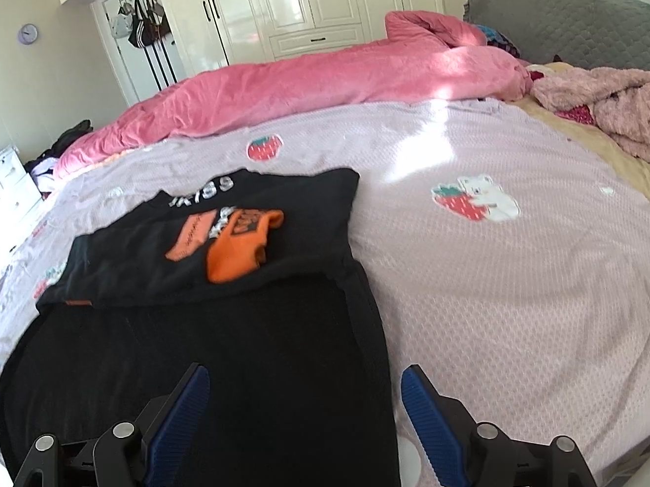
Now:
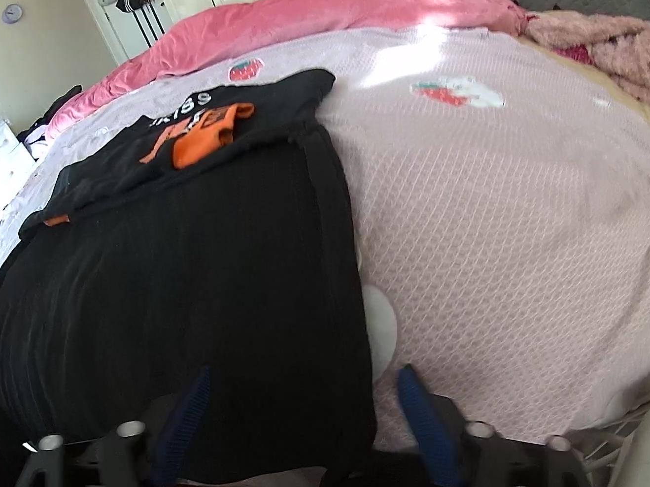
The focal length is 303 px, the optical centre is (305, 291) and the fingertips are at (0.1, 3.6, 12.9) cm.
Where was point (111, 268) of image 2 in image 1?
[157, 388]
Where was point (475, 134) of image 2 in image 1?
[494, 262]
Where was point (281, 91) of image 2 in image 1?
[310, 196]
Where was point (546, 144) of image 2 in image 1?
[557, 261]
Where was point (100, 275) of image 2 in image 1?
[145, 393]
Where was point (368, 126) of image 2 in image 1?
[399, 256]
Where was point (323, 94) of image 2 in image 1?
[351, 202]
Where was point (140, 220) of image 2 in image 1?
[180, 339]
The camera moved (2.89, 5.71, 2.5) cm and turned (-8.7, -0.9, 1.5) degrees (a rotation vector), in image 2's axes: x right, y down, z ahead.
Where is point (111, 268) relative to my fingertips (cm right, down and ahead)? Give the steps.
Match in image 1: (157, 388)
Lens distortion: too large to triangulate
Depth ≈ 17.2 cm
Right of the camera ≈ -13.0 cm
Down from the camera ≈ -1.5 cm
Offset = (right, down, depth) − fingertips = (-13.0, -1.5, 17.2) − (0.1, 3.6, 12.9) = (-13.1, -5.1, 4.3) cm
Between the fingers? no
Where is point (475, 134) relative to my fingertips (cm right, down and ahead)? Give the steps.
Match in image 1: (494, 262)
Lens distortion: too large to triangulate
Depth ≈ 17.3 cm
Right of the camera ≈ 12.3 cm
Down from the camera ≈ -11.4 cm
Offset = (right, down, depth) − fingertips = (12.3, -11.4, 17.3) − (0.1, 3.6, 12.9) = (12.2, -15.0, 4.4) cm
Between the fingers? no
